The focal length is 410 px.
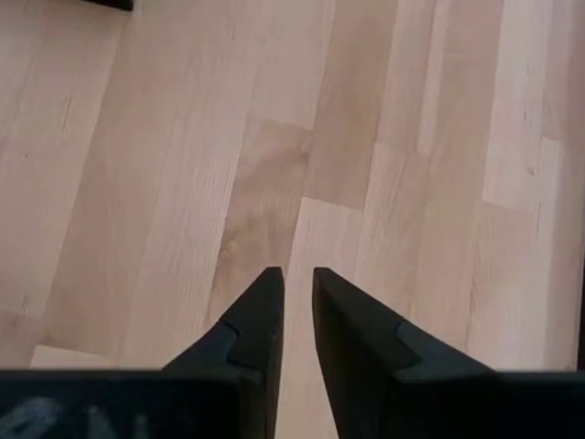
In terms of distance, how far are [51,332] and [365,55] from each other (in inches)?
11.13

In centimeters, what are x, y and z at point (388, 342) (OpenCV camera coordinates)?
(1.6, 2.0, 6.8)

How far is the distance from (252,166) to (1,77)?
0.163m

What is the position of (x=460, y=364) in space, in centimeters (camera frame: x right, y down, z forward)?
(2.5, 2.2, 6.2)

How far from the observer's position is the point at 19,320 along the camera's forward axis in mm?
223

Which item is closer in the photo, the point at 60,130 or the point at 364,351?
the point at 364,351

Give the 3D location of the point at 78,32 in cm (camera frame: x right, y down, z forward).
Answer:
(-13.7, -12.0, 25.1)

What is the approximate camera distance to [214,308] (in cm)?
25.6

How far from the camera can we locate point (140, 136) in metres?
0.255

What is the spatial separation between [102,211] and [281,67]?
15.6cm

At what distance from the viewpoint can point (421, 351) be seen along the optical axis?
6.5cm

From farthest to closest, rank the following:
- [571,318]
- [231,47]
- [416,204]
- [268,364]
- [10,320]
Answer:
[571,318]
[416,204]
[231,47]
[10,320]
[268,364]

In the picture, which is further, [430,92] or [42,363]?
[430,92]

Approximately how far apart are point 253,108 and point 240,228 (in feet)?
0.272

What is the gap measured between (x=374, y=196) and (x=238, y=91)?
0.121m

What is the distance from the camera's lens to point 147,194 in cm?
25.2

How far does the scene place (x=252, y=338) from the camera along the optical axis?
67 mm

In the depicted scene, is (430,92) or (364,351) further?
(430,92)

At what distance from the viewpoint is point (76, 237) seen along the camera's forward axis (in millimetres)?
237

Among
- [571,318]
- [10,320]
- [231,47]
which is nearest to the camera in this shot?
[10,320]

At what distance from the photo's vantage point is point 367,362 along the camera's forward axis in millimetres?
69

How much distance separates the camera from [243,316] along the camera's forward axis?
7.5 cm

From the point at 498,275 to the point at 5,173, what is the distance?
34.4 cm
